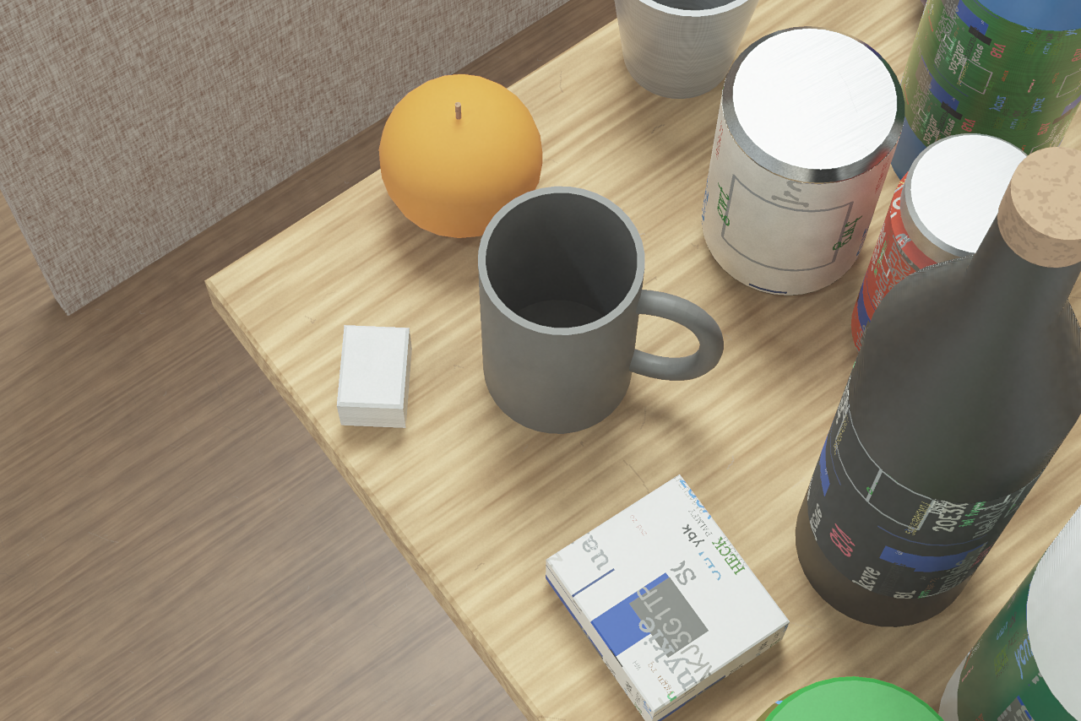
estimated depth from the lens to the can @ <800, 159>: 0.773 m.
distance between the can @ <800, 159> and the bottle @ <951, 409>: 0.177 m.
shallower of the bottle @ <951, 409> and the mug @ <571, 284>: The bottle.
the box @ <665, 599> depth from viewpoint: 0.785 m.
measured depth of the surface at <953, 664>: 0.803 m.
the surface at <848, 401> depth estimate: 0.688 m.
